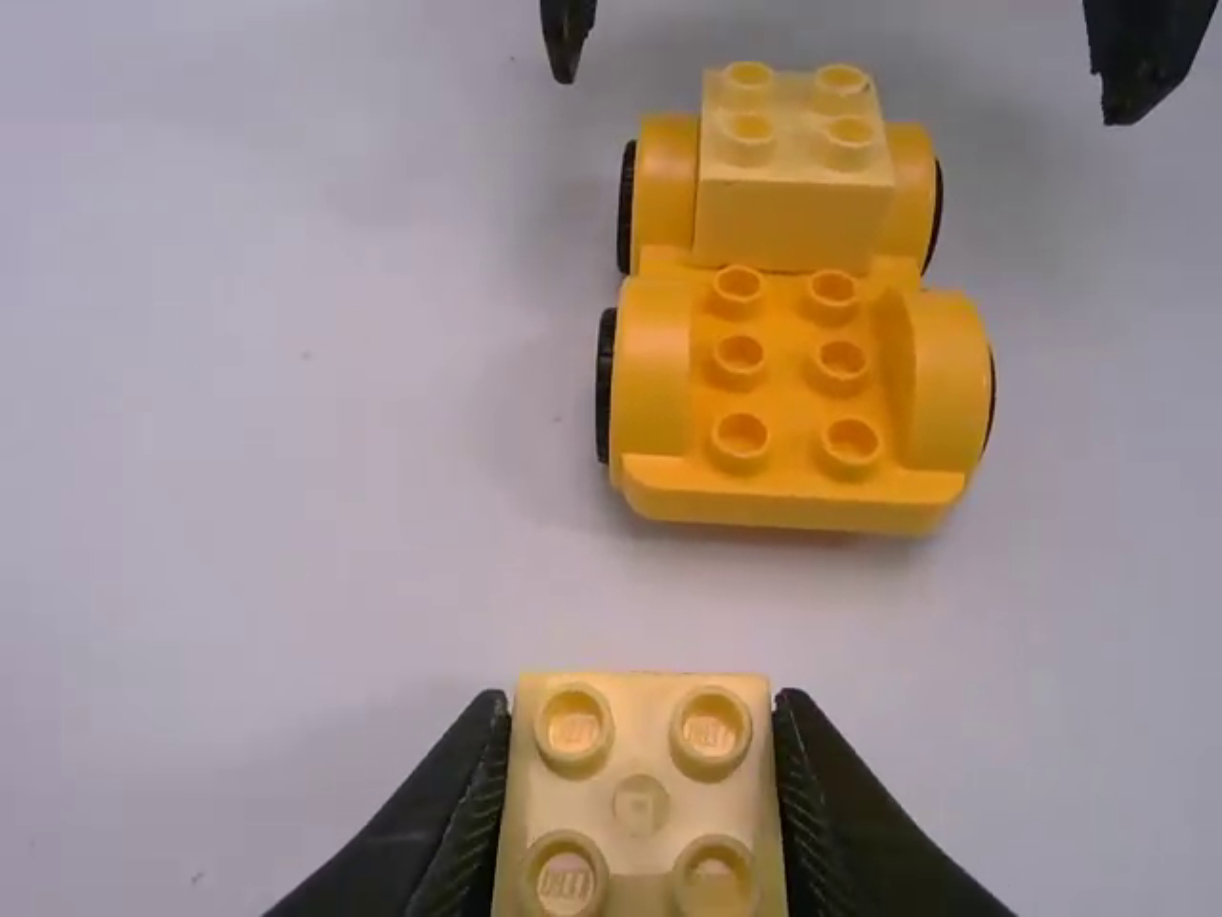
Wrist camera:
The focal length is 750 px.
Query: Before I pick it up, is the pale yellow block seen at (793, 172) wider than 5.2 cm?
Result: no
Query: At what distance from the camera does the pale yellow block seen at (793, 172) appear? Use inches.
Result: about 4.8 in
